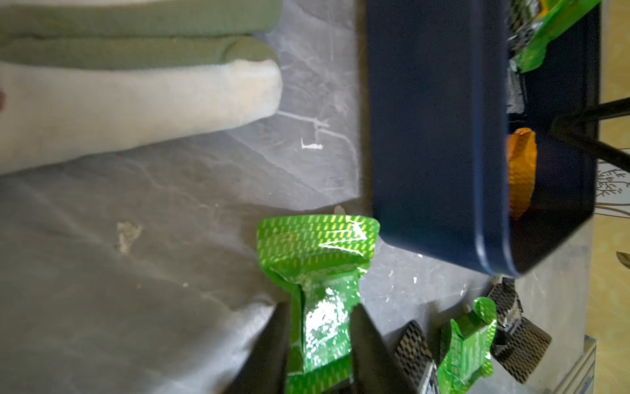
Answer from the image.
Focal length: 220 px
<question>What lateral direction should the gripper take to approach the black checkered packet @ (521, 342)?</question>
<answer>Right.</answer>
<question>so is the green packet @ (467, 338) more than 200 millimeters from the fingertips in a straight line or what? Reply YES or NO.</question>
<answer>NO.</answer>
